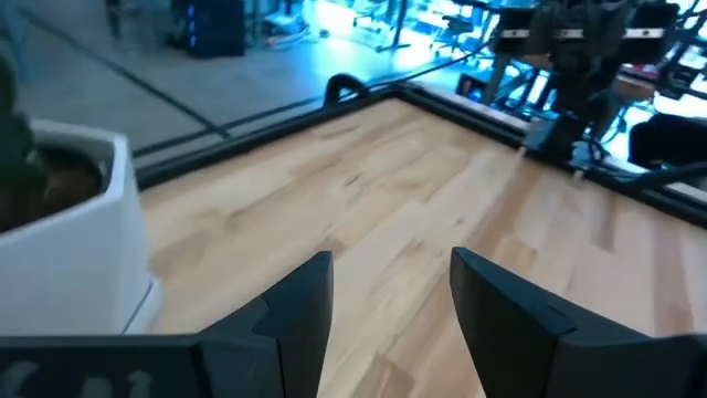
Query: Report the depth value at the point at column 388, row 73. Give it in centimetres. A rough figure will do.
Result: About 398 centimetres.
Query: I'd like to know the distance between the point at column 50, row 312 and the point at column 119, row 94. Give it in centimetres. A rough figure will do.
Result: Roughly 278 centimetres in a straight line.
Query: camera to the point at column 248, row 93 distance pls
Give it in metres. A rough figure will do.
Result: I'd say 2.85 metres.
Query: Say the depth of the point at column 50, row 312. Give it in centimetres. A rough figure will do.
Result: Maybe 20 centimetres.
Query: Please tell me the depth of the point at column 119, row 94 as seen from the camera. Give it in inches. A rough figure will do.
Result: Somewhere near 95 inches.
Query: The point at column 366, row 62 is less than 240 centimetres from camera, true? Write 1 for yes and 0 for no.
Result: 0
